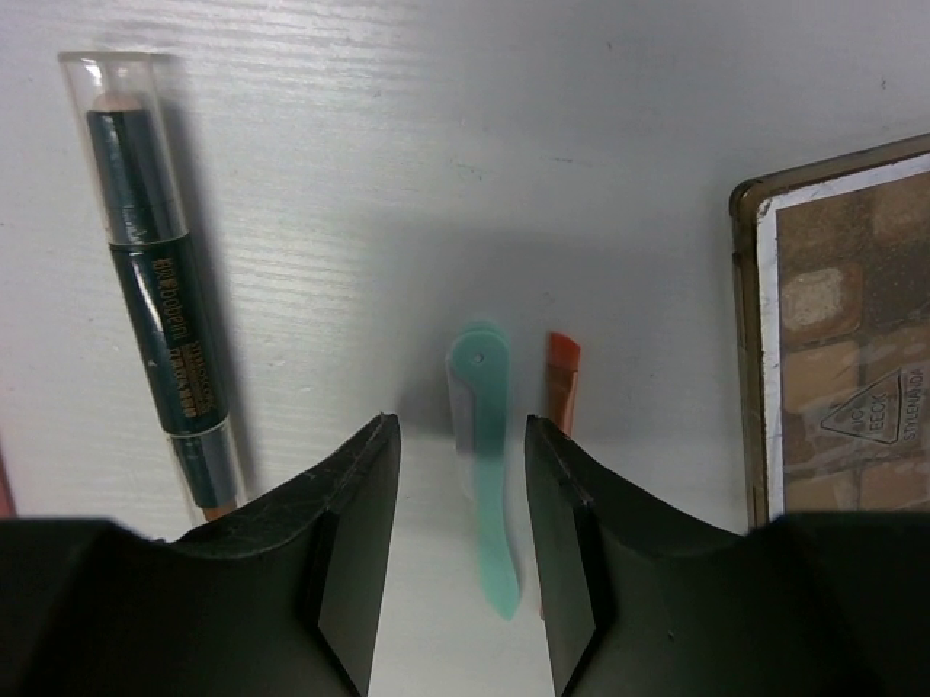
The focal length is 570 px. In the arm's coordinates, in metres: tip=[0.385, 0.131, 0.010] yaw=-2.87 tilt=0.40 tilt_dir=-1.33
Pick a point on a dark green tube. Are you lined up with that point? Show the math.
Dark green tube: pixel (153, 291)
Where the gripper would land: (460, 409)
Gap right in the image ≈ -0.067 m
Gap up in the image ≈ 0.042 m
Image right, in the arm's axes = (cos(yaw), sin(yaw)) = (cos(-2.87), sin(-2.87)) = (-0.963, -0.268)
Image up, in the arm's axes = (-sin(yaw), cos(yaw)) = (0.268, -0.963)
Move = gap right × image right + gap up × image up = -0.067 × (-0.963, -0.268) + 0.042 × (0.268, -0.963) = (0.076, -0.022) m
Target = tip + move = (0.385, 0.131) + (0.076, -0.022) = (0.461, 0.109) m
Length of the move = √(0.076² + (-0.022)²) = 0.079 m
Lined up (within 0.02 m)? 0.079 ≥ 0.02, so no
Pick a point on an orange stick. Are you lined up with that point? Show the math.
Orange stick: pixel (561, 381)
Where the gripper would land: (460, 409)
Gap right in the image ≈ 0.027 m
Gap up in the image ≈ 0.009 m
Image right, in the arm's axes = (cos(yaw), sin(yaw)) = (cos(-2.87), sin(-2.87)) = (-0.963, -0.268)
Image up, in the arm's axes = (-sin(yaw), cos(yaw)) = (0.268, -0.963)
Move = gap right × image right + gap up × image up = 0.027 × (-0.963, -0.268) + 0.009 × (0.268, -0.963) = (-0.024, -0.016) m
Target = tip + move = (0.385, 0.131) + (-0.024, -0.016) = (0.361, 0.115) m
Length of the move = √((-0.024)² + (-0.016)²) = 0.029 m
Lined up (within 0.02 m)? 0.029 ≥ 0.02, so no
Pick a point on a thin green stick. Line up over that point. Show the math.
Thin green stick: pixel (486, 481)
Where the gripper would land: (460, 409)
Gap right in the image ≈ 0.007 m
Gap up in the image ≈ -0.025 m
Image right, in the arm's axes = (cos(yaw), sin(yaw)) = (cos(-2.87), sin(-2.87)) = (-0.963, -0.268)
Image up, in the arm's axes = (-sin(yaw), cos(yaw)) = (0.268, -0.963)
Move = gap right × image right + gap up × image up = 0.007 × (-0.963, -0.268) + (-0.025) × (0.268, -0.963) = (-0.013, 0.022) m
Target = tip + move = (0.385, 0.131) + (-0.013, 0.022) = (0.372, 0.153) m
Length of the move = √((-0.013)² + 0.022²) = 0.026 m
Lined up before moving (within 0.02 m)? 0.026 ≥ 0.02, so no
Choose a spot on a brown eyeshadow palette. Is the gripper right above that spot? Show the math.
Brown eyeshadow palette: pixel (844, 318)
Where the gripper would land: (460, 409)
Gap right in the image ≈ 0.093 m
Gap up in the image ≈ 0.029 m
Image right, in the arm's axes = (cos(yaw), sin(yaw)) = (cos(-2.87), sin(-2.87)) = (-0.963, -0.268)
Image up, in the arm's axes = (-sin(yaw), cos(yaw)) = (0.268, -0.963)
Move = gap right × image right + gap up × image up = 0.093 × (-0.963, -0.268) + 0.029 × (0.268, -0.963) = (-0.082, -0.053) m
Target = tip + move = (0.385, 0.131) + (-0.082, -0.053) = (0.303, 0.078) m
Length of the move = √((-0.082)² + (-0.053)²) = 0.098 m
Lined up (within 0.02 m)? 0.098 ≥ 0.02, so no
